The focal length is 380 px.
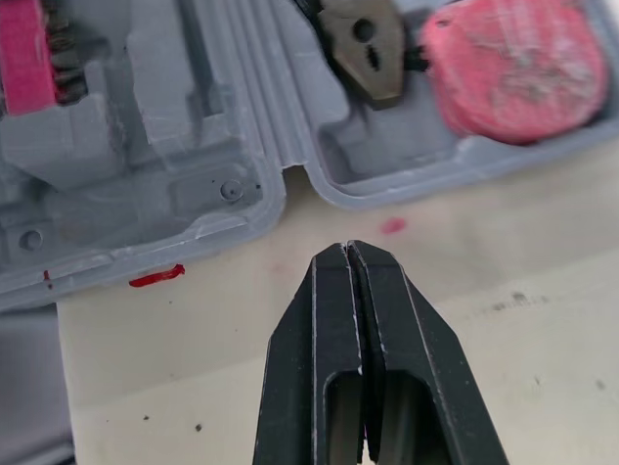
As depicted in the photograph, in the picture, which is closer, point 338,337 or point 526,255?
point 338,337

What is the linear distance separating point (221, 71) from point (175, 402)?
116 millimetres

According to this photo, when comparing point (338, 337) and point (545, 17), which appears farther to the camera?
point (545, 17)

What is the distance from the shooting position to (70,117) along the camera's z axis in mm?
133

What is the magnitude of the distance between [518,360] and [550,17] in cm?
12.1

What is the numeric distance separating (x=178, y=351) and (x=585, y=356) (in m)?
0.14

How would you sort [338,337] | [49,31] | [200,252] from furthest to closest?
[49,31] > [200,252] > [338,337]

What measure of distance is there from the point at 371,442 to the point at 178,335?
0.09m

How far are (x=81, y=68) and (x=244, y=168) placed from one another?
7.2cm

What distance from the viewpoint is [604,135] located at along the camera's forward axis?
0.13 m

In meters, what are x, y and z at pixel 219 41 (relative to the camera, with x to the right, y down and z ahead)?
(-0.032, -0.068, 0.136)

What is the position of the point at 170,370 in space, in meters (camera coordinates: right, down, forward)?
(-0.048, 0.047, 0.132)

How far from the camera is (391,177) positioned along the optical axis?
12.4 cm

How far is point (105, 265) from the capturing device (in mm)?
121

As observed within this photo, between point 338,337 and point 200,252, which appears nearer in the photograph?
point 338,337

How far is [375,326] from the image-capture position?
0.06 metres

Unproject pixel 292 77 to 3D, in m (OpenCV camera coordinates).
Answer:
(-0.006, -0.054, 0.134)

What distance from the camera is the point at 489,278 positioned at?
0.14 m

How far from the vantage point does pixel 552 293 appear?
0.438 feet

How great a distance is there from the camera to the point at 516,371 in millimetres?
130

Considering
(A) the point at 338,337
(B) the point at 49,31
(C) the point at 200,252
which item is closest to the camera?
(A) the point at 338,337

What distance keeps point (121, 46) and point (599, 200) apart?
0.18m

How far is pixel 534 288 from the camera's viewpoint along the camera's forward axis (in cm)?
13.4
